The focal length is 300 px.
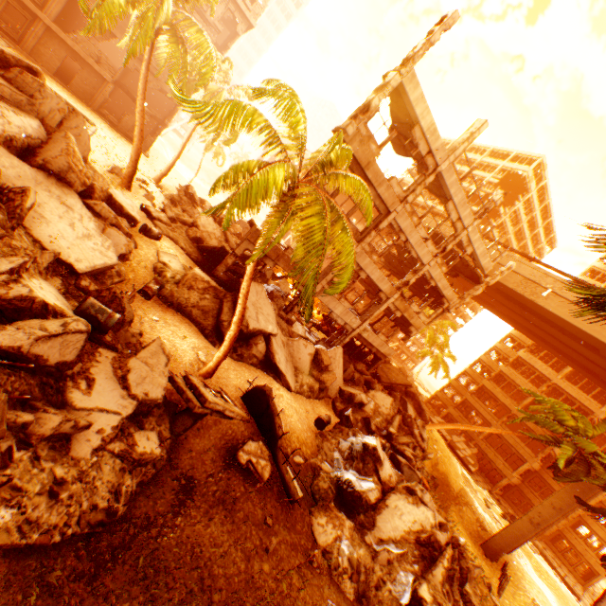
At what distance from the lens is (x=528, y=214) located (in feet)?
188

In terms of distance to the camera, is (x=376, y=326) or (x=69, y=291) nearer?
(x=69, y=291)

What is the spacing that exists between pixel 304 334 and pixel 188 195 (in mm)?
13059

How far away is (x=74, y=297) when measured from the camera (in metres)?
8.41

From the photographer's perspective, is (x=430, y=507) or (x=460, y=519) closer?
(x=430, y=507)

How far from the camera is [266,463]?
8852mm

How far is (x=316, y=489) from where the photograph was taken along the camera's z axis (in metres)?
10.2

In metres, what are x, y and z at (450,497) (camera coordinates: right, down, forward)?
(12.71, 16.80, 26.16)

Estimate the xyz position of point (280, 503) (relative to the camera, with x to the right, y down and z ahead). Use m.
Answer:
(-0.64, 5.75, 8.70)

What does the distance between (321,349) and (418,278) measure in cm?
1204

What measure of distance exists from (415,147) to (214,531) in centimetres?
1658

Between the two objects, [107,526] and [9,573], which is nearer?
[9,573]

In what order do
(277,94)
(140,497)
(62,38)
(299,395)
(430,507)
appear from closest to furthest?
(140,497) < (277,94) < (430,507) < (299,395) < (62,38)

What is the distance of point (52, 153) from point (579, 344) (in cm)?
3723

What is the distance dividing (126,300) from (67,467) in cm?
559

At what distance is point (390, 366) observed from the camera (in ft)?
89.1

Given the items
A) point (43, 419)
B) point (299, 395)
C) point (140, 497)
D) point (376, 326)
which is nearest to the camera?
point (43, 419)

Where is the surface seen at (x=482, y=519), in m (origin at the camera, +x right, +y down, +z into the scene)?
(15.91, 19.18, 26.86)

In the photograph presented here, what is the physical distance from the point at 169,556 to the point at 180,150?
85.0 ft

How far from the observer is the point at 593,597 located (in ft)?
116

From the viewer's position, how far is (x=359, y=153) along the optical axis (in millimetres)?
13617

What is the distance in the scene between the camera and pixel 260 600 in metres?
6.33

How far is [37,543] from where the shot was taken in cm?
460
